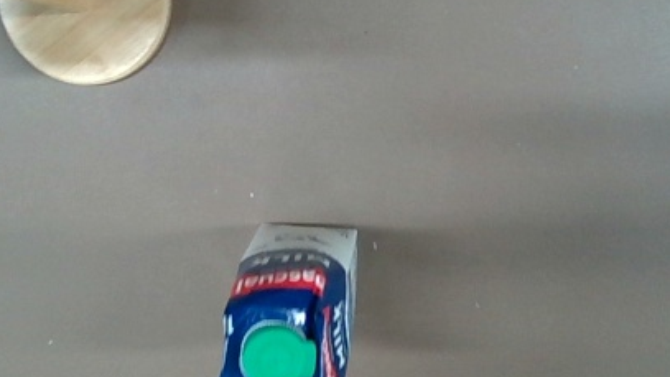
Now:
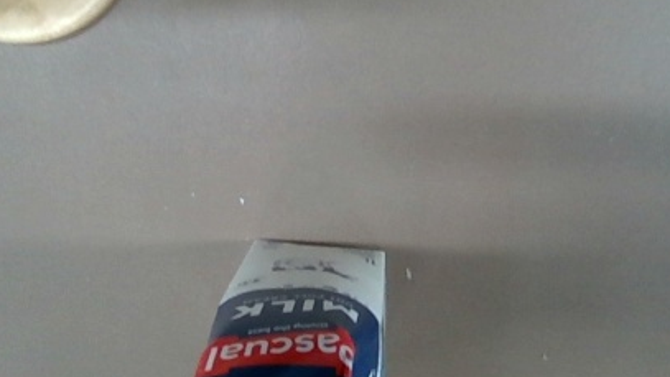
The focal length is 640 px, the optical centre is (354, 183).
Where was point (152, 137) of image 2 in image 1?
[185, 150]
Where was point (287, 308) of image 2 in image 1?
[284, 259]
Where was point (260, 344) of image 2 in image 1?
[268, 278]
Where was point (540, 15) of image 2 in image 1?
[464, 55]
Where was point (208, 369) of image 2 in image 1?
[238, 291]
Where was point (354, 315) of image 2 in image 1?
[327, 263]
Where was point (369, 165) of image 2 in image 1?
[344, 166]
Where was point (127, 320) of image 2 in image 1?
[169, 285]
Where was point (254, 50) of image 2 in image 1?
[258, 85]
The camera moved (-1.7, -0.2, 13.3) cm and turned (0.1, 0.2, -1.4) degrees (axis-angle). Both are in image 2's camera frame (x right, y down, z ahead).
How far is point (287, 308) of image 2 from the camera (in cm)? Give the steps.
In image 1: (284, 259)
Lens distortion: small
With the camera's turn undone = (284, 259) rotated by (-0.1, -0.2, 1.4) degrees = (280, 258)
Parallax in y = 258 - 308 = -50 px
Pixels from centre = 258 - 183 = 75 px
Depth = (focal length × move down - pixels from centre × move ahead) / parallax = (640 × (-0.2) - 75 × 13.3) / (-50) = (-128 - 997.5) / (-50) = -1125.5 / (-50) = 22.5 cm
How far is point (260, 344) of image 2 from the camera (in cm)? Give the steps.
In image 1: (268, 278)
Lens distortion: small
With the camera's turn undone = (268, 278) rotated by (-0.1, -0.2, 1.4) degrees = (263, 277)
Parallax in y = 277 - 344 = -67 px
Pixels from centre = 277 - 183 = 94 px
Depth = (focal length × move down - pixels from centre × move ahead) / parallax = (640 × (-0.2) - 94 × 13.3) / (-67) = (-128 - 1250.2) / (-67) = -1378.2 / (-67) = 20.6 cm
